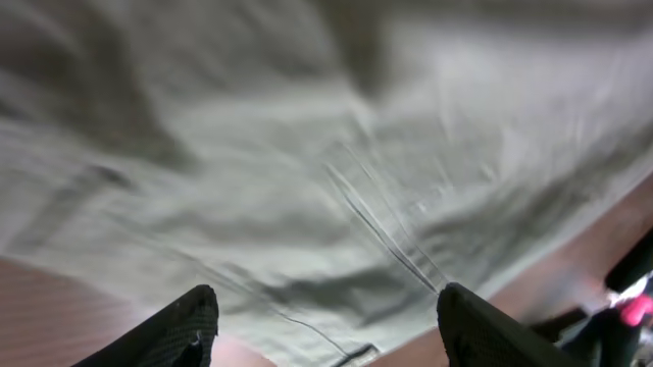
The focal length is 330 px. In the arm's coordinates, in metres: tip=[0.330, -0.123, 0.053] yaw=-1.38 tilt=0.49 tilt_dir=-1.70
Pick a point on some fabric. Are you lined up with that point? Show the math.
Fabric: pixel (305, 153)
Going straight down, the gripper lands at: (259, 184)
Gap right in the image ≈ 0.022 m
Gap up in the image ≈ 0.010 m
Image right, in the arm's axes = (cos(yaw), sin(yaw)) = (cos(-1.38), sin(-1.38)) = (0.190, -0.982)
Image up, in the arm's axes = (-sin(yaw), cos(yaw)) = (0.982, 0.190)
Move = gap right * image right + gap up * image up = 0.022 * (0.190, -0.982) + 0.010 * (0.982, 0.190) = (0.014, -0.020) m
Goal = tip + move = (0.330, -0.123) + (0.014, -0.020) = (0.344, -0.143) m
Length of the move = sqrt(0.014^2 + (-0.020)^2) = 0.024 m
Lined up (within 0.02 m)? 0.024 >= 0.02, so no
